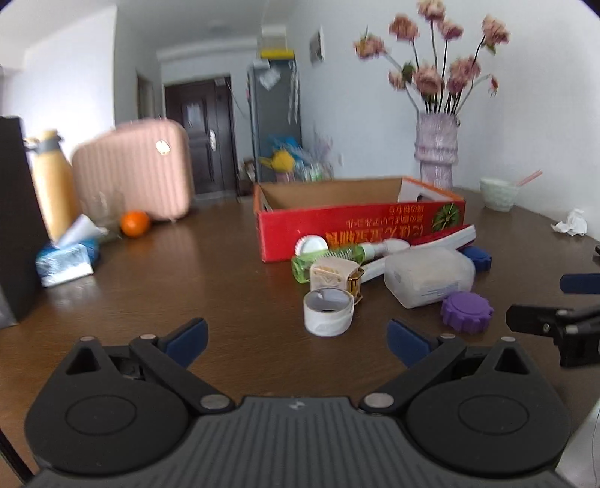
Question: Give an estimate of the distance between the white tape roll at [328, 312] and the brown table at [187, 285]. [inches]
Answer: The distance is about 7.5 inches.

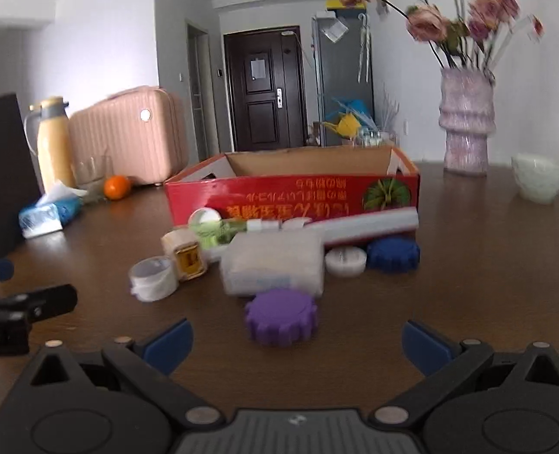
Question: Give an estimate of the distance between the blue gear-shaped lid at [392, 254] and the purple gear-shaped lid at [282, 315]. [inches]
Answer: The distance is about 5.0 inches.

